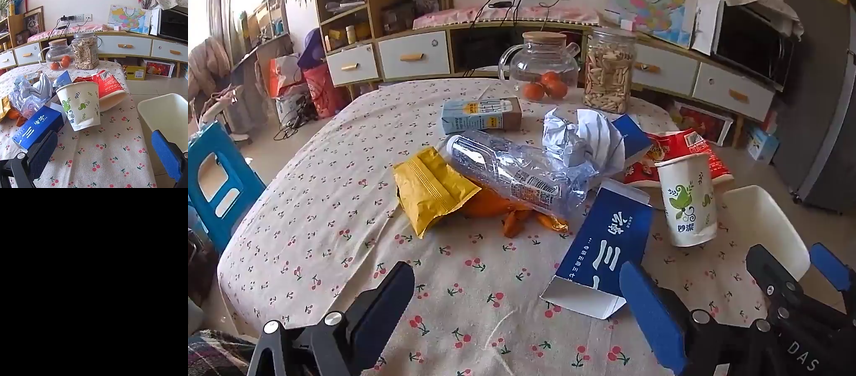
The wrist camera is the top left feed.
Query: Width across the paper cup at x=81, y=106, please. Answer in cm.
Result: Close to 7 cm.
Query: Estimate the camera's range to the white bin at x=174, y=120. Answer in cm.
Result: Looks like 45 cm.
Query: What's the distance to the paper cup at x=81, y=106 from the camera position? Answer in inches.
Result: I'd say 8 in.
